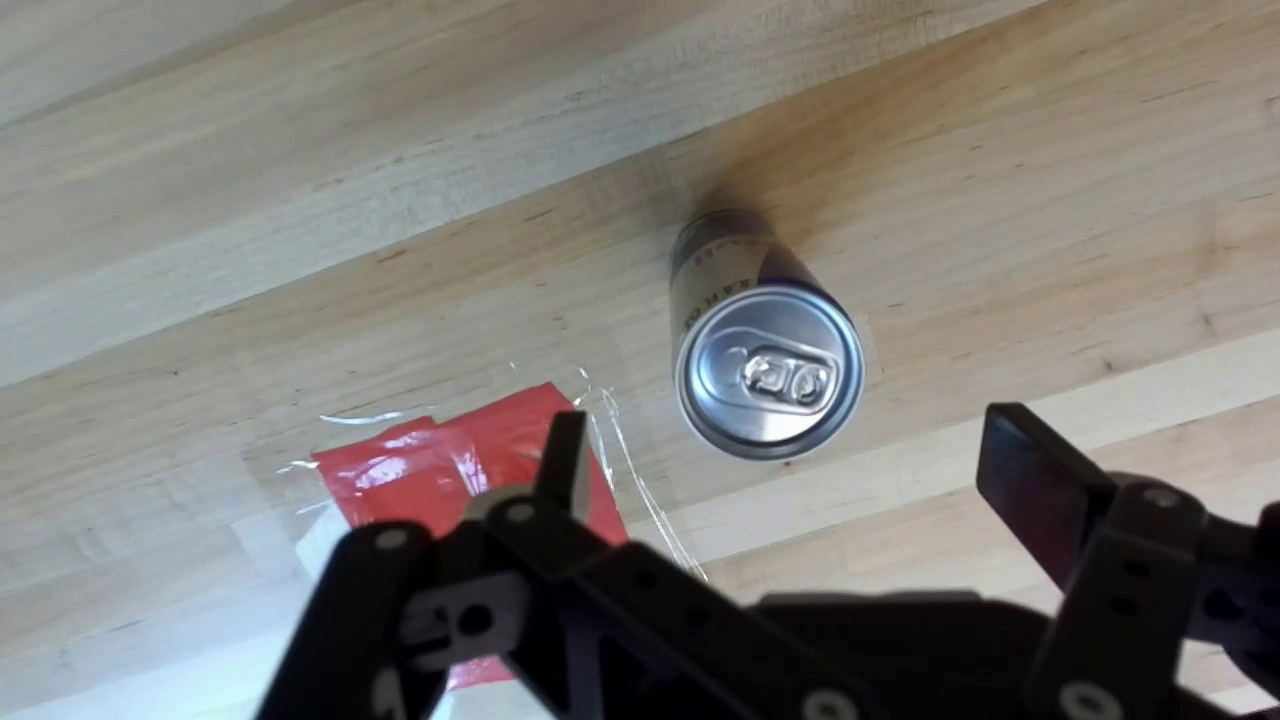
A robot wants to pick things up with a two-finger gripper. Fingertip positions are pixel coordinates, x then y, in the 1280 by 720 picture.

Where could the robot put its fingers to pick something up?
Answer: [[644, 385], [869, 293]]

